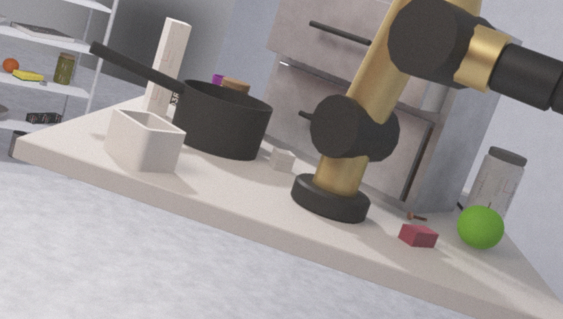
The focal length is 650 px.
(1) i need the depth for the pot @ x=205, y=112
A rough figure will do.
Solution: 1.10 m.
(2) Estimate the distance from the camera to the surface at x=470, y=295. A rough figure will do.
Solution: 0.86 m.
(3) Taking depth into account, what's the distance between the surface at x=470, y=295 and the cube @ x=282, y=160? A rough figure will do.
Solution: 0.42 m.
(4) What depth would a depth sensor at the camera report for the cube @ x=282, y=160? A rough figure will do.
Solution: 1.15 m.
